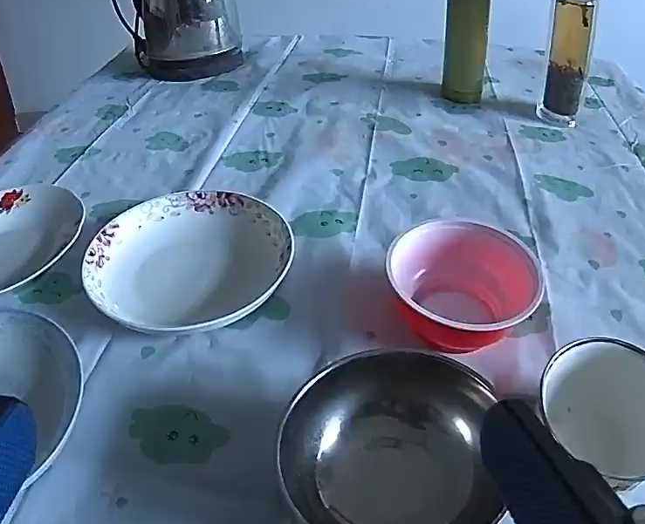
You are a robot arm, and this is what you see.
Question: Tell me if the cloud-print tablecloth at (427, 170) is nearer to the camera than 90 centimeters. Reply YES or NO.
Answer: YES

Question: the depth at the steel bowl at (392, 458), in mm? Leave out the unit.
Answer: 289

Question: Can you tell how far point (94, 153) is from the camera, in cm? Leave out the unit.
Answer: 60.5

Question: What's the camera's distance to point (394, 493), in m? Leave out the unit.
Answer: 0.279

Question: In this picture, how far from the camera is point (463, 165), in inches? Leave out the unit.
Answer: 22.3

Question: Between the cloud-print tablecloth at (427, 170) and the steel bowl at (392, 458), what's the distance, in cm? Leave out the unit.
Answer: 34.8

